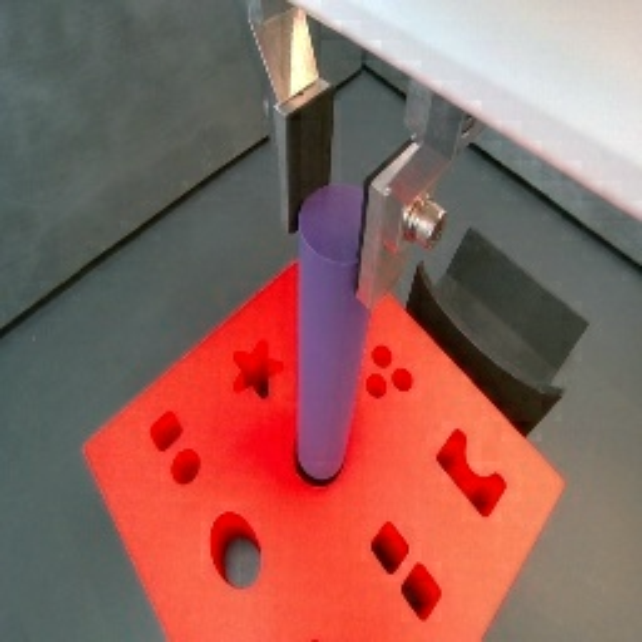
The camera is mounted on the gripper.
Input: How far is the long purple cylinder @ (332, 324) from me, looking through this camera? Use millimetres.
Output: 155 millimetres.
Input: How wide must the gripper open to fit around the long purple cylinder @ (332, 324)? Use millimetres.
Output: 27 millimetres.
